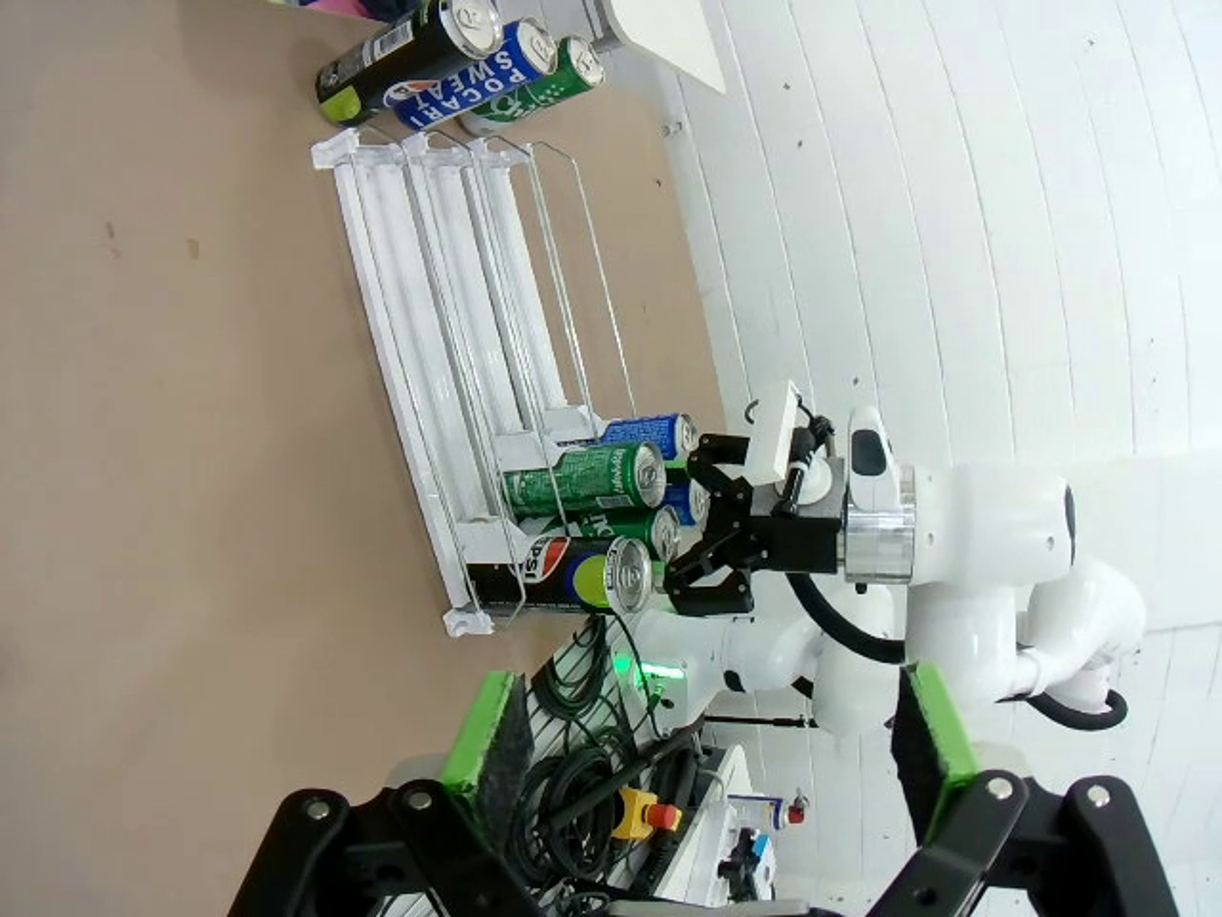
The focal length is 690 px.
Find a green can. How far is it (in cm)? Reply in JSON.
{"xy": [621, 476], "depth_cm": 50.8}
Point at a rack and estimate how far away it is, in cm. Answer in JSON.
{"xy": [430, 201], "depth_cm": 51.9}
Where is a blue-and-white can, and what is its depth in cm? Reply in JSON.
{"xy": [673, 430], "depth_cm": 57.5}
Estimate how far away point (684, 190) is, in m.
1.90
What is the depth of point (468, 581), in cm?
52.3
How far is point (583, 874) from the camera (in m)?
0.81
